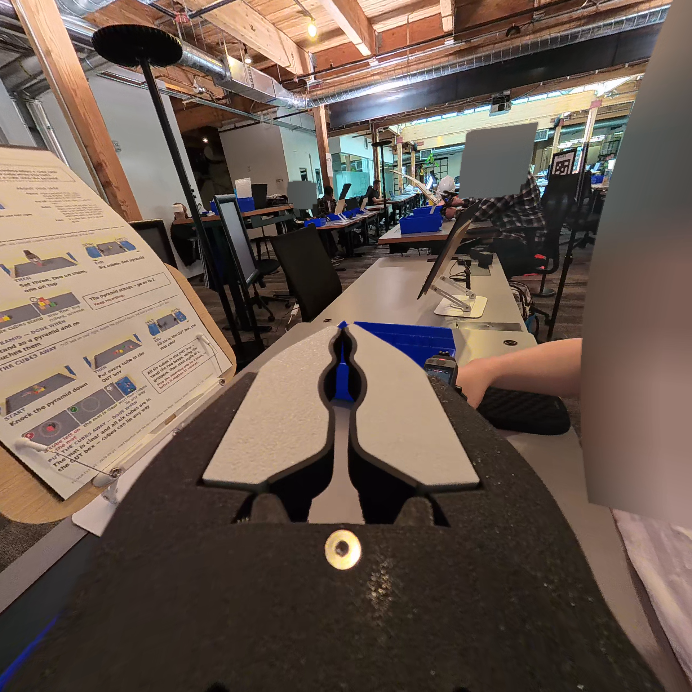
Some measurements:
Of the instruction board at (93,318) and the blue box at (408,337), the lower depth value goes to the instruction board.
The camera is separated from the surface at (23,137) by 286.6 centimeters.
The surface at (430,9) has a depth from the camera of 431.7 centimeters.
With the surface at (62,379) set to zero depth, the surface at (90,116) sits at 190.2 centimeters.
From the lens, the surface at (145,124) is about 455.7 centimeters away.
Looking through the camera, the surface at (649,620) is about 28.4 centimeters away.
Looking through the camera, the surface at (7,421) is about 29.3 centimeters away.
